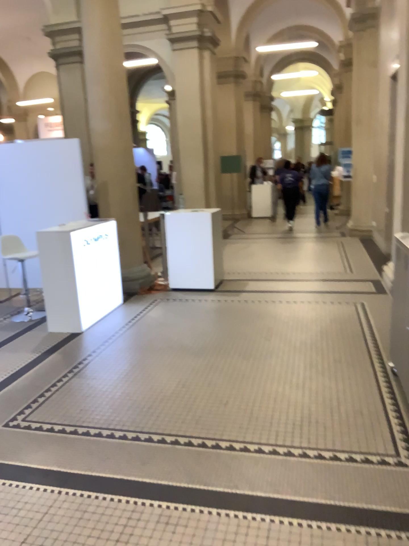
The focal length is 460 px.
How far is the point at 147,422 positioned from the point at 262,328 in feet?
6.02

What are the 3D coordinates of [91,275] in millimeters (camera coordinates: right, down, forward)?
(-1175, 39, 4746)

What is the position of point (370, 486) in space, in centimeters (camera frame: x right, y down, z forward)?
(78, 102, 218)

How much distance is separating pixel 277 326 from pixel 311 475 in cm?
220

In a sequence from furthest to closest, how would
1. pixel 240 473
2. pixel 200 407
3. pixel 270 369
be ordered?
pixel 270 369 → pixel 200 407 → pixel 240 473

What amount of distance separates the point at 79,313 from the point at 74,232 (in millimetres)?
790

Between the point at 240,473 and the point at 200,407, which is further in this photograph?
the point at 200,407

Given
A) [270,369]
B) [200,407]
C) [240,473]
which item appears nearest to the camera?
[240,473]

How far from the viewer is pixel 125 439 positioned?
2.66 m

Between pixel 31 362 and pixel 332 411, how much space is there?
2460 mm

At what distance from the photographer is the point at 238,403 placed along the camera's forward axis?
9.90 ft

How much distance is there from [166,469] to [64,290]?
2.53m

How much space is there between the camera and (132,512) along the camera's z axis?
210cm

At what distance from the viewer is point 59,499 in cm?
221

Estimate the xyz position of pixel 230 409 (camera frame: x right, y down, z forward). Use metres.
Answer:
(0.16, 0.88, 2.94)

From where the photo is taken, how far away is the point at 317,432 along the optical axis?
263 centimetres

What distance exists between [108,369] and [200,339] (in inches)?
36.3

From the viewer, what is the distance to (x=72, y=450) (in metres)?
2.58

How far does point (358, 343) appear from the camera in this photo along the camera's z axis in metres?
3.90

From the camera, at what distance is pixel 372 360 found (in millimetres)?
3543

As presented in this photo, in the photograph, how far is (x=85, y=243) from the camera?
462cm

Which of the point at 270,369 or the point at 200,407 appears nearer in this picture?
the point at 200,407
